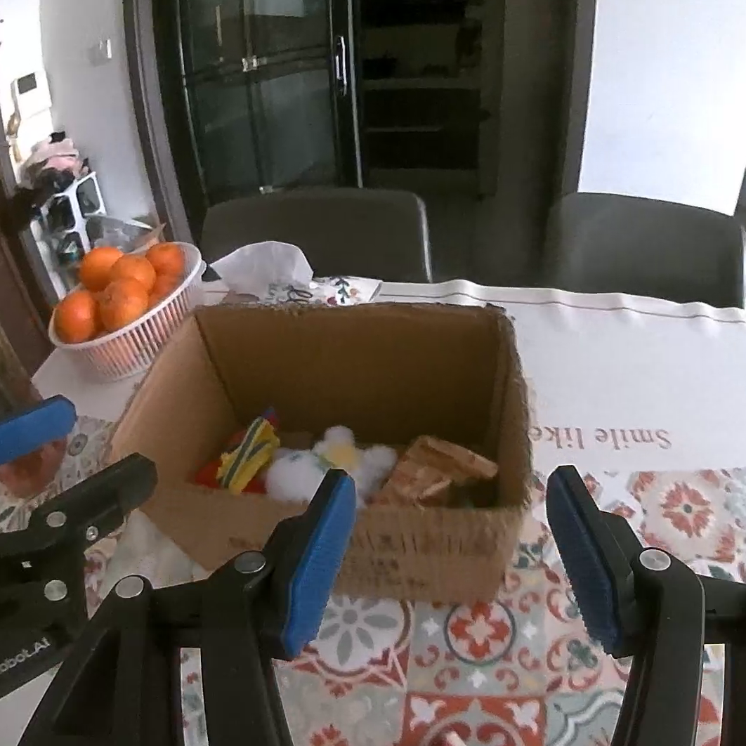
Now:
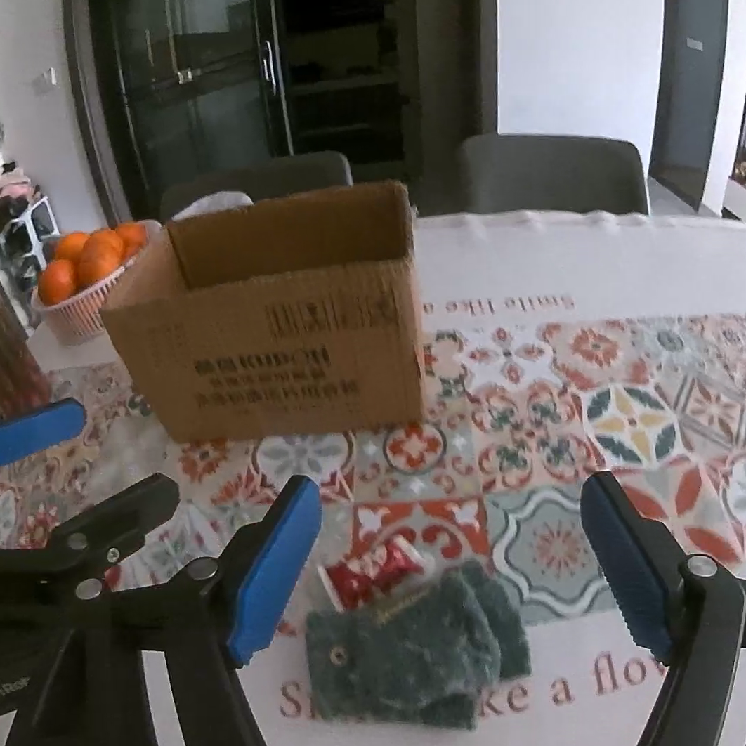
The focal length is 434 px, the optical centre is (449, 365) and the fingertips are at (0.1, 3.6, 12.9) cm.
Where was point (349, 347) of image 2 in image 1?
[426, 563]
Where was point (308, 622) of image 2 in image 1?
out of view
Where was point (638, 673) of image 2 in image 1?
out of view
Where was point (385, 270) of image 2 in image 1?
[493, 519]
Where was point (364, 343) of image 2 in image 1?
[446, 563]
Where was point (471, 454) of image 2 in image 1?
[541, 646]
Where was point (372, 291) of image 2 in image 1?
[470, 533]
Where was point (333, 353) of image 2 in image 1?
[404, 564]
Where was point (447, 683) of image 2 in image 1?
out of view
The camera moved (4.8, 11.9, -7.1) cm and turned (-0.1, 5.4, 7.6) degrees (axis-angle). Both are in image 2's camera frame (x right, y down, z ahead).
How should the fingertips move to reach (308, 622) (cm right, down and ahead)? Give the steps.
Same point in image 1: out of view, so can't triangulate
Depth by eye ≈ 21.3 cm
Right of the camera ≈ -8.3 cm
Down from the camera ≈ 15.1 cm
Offset = (right, down, depth) - fingertips = (-8.3, 15.1, 21.3) - (0.1, 3.6, 12.9) = (-8.4, 11.5, 8.4) cm
If I closed now, would that point be between the fingertips? no
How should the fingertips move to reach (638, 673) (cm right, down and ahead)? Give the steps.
Same point in image 1: out of view, so can't triangulate
Depth by eye ≈ 19.5 cm
Right of the camera ≈ 11.5 cm
Down from the camera ≈ 18.7 cm
Offset = (right, down, depth) - fingertips = (11.5, 18.7, 19.5) - (0.1, 3.6, 12.9) = (11.4, 15.1, 6.6) cm
If I closed now, would that point be between the fingertips? no
